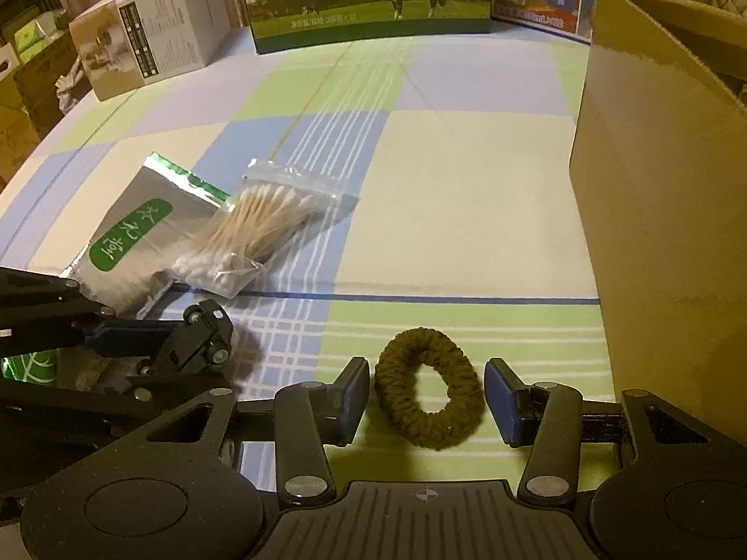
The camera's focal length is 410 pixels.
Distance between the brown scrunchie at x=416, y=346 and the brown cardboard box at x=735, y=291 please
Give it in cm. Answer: ~12.6 cm
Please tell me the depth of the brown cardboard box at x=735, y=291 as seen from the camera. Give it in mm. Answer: It's about 77 mm away.
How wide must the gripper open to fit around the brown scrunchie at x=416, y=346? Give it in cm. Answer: About 4.0 cm.
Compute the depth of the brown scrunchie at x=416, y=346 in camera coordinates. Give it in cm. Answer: Roughly 17.3 cm from the viewpoint.
